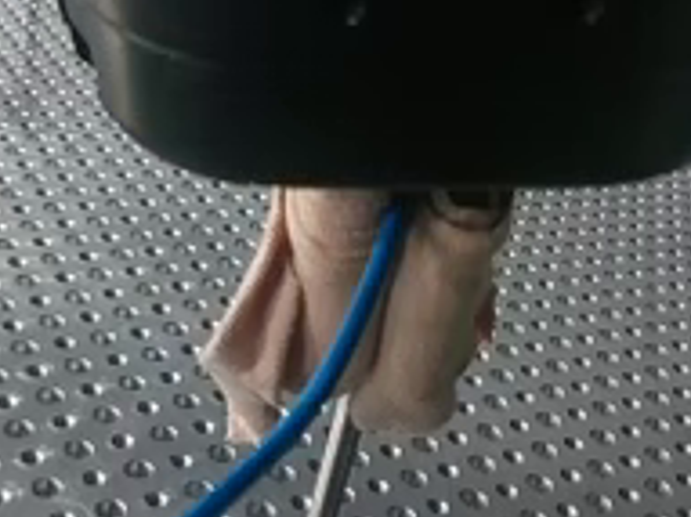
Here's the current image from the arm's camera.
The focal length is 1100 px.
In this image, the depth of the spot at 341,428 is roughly 27.7 cm.
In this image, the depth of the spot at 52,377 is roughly 36.1 cm.
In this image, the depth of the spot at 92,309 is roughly 40.4 cm.
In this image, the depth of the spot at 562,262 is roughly 52.8 cm.
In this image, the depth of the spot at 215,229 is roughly 48.2 cm.
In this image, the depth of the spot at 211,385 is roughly 37.7 cm.
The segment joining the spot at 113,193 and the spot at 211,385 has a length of 14.8 cm.
